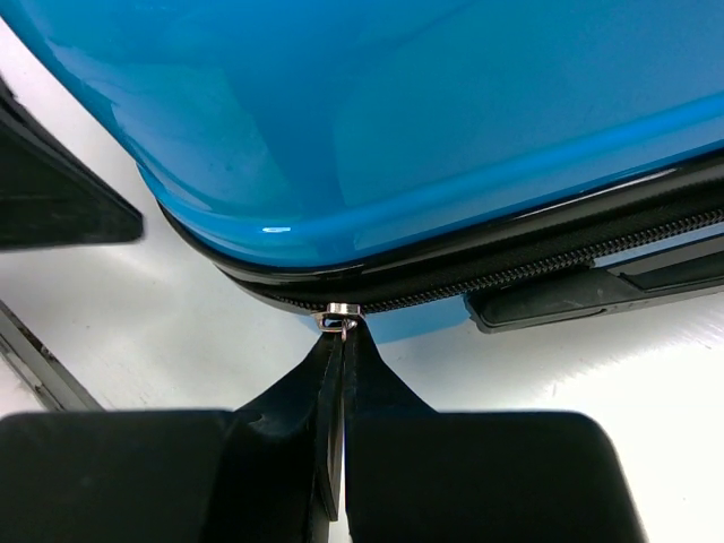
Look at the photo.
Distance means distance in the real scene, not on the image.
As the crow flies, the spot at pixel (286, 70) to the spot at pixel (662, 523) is twenty-four centimetres.
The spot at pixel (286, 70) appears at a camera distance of seven centimetres.
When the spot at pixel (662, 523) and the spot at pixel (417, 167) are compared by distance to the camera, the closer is the spot at pixel (417, 167).
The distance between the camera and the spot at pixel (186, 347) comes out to twenty-seven centimetres.
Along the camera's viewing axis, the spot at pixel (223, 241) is eleven centimetres out.
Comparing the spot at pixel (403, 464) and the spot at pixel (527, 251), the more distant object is the spot at pixel (527, 251).
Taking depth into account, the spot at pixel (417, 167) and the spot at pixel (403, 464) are eight centimetres apart.
